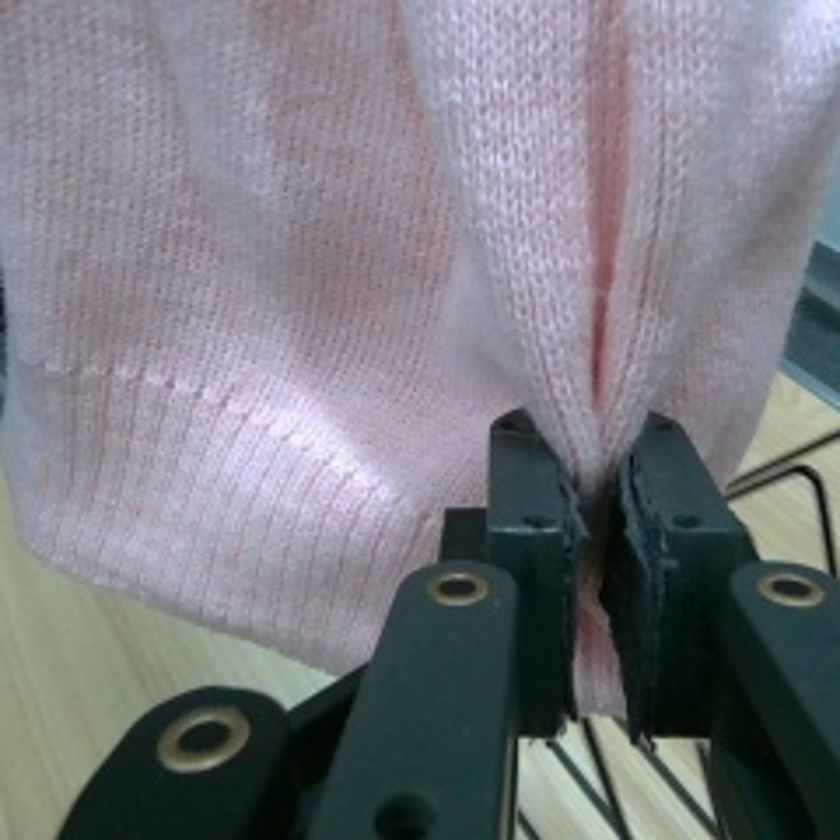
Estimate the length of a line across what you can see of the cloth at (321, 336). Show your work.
Real size ≈ 12.3 cm
Edge pixels: (8, 336), (782, 336)
Apparent size = 782 − 8 = 774 px
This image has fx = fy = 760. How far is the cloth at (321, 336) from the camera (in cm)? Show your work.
Depth = focal length × real size / apparent size = 760 × 12.3 / 774 = 12.1 cm
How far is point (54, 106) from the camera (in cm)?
9.8
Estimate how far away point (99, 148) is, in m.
0.10
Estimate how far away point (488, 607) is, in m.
0.07
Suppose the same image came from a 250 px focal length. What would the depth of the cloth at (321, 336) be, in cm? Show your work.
Depth = focal length × real size / apparent size = 250 × 12.3 / 774 = 4.0 cm
